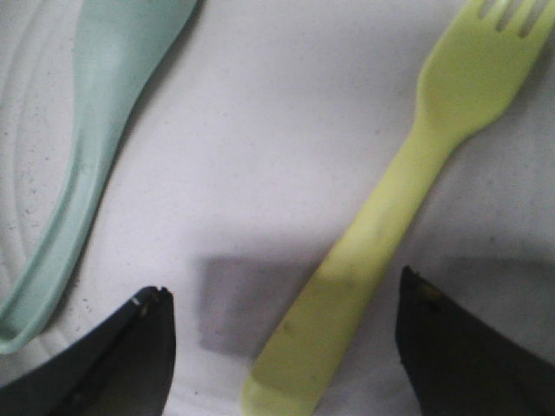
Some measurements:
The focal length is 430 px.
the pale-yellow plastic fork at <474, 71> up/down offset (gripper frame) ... 62 mm up.
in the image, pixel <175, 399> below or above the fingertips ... Below.
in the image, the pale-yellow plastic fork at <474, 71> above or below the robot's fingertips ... Above.
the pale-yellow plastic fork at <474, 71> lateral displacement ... 52 mm to the right.
